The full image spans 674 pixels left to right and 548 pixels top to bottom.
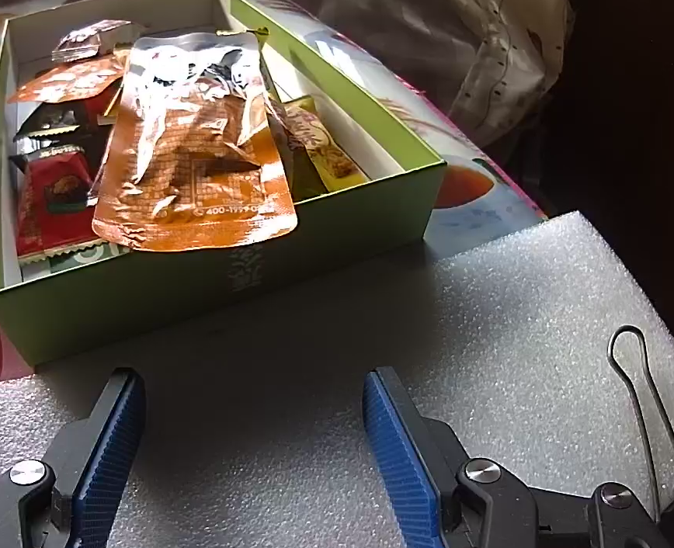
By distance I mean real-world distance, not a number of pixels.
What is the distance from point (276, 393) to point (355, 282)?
4.8 cm

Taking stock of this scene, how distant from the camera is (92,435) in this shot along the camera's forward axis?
0.080m

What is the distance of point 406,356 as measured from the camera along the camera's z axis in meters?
0.143

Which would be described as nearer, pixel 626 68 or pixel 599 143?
pixel 626 68

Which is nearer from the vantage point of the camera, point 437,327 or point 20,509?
point 20,509

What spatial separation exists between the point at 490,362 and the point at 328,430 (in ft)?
0.178

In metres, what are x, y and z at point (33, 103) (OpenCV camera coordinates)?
(-0.138, -0.079, 0.178)

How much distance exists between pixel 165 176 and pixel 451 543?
0.381ft

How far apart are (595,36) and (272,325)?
725 mm

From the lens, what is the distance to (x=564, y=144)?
733mm

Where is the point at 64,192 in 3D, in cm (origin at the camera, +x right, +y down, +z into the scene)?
(-10.1, -3.1, 15.6)

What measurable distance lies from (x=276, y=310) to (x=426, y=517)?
0.087m

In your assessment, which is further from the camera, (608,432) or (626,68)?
(626,68)

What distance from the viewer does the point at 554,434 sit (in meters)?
0.127

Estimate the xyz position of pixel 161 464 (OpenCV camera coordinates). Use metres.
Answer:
(-0.043, 0.050, 0.110)

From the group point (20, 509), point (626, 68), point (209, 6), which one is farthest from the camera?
point (626, 68)

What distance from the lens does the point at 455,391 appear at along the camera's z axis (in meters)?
0.135

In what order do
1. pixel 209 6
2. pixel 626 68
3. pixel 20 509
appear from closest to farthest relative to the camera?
pixel 20 509
pixel 209 6
pixel 626 68

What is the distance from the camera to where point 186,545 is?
0.321 feet

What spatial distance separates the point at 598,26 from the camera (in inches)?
22.96

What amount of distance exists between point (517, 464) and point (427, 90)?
0.544 metres

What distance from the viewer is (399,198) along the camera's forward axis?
0.154 metres

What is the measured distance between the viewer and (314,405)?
12.9cm
